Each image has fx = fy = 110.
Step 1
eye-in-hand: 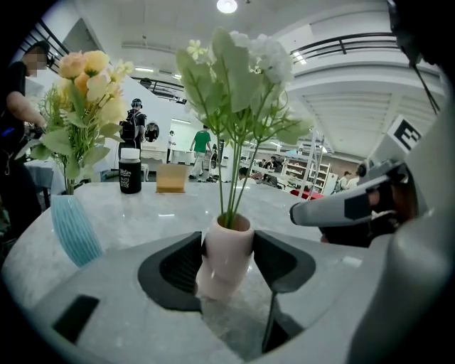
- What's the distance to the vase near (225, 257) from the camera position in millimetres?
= 78
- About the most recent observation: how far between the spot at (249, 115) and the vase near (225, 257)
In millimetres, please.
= 124
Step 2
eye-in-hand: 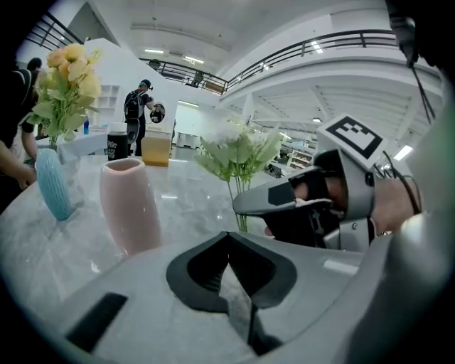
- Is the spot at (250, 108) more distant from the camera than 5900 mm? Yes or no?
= No.
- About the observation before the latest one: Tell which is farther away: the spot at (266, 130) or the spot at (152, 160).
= spot at (152, 160)
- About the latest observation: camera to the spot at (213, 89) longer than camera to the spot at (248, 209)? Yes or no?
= Yes.
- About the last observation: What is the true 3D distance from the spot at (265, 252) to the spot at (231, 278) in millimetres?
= 103
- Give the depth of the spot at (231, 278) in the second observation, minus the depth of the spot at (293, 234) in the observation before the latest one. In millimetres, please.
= -155
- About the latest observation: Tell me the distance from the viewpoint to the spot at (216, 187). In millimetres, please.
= 367
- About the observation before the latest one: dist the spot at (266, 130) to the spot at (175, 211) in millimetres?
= 307
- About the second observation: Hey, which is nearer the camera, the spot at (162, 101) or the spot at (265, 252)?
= spot at (265, 252)
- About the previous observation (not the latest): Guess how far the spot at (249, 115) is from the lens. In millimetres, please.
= 87
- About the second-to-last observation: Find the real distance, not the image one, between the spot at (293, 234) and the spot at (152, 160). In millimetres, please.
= 3239
